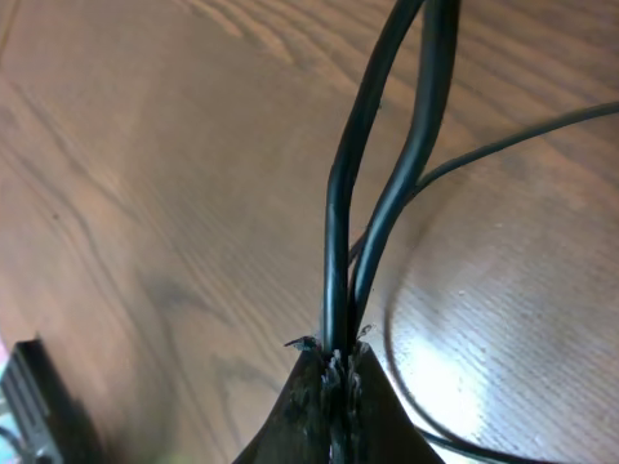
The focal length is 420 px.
<question>What's the depth of the spot at pixel column 169, row 178 in this frame? Tell me briefly.</question>
<answer>366 millimeters.</answer>
<question>Who is nearer to the camera, the spot at pixel column 467, row 101 or the spot at pixel column 187, row 188? Tell me briefly.</question>
<answer>The nearer one is the spot at pixel column 467, row 101.</answer>
<question>From where this photo was taken, how far away is the spot at pixel column 570, row 119? Tell me briefly.</question>
<answer>It's 194 millimeters away.</answer>
<question>depth from camera for the spot at pixel column 618, row 126
Tell me briefly.</question>
<answer>Depth: 183 millimeters.</answer>
<question>How far does the spot at pixel column 550, row 340 lie from the point of view of this shot? Tell me briefly.</question>
<answer>Around 192 millimeters.</answer>
<question>how far away is the spot at pixel column 133, row 293 from the camera in this shot
Tell me briefly.</question>
<answer>I'd estimate 384 millimeters.</answer>
<question>How far is the spot at pixel column 618, row 126 away from the spot at pixel column 467, row 101? Tell me briefly.</question>
<answer>Somewhere around 72 millimeters.</answer>
<question>Find the distance between the spot at pixel column 570, row 119 and the spot at pixel column 187, row 188. Tell me briefly.</question>
<answer>Just about 276 millimeters.</answer>
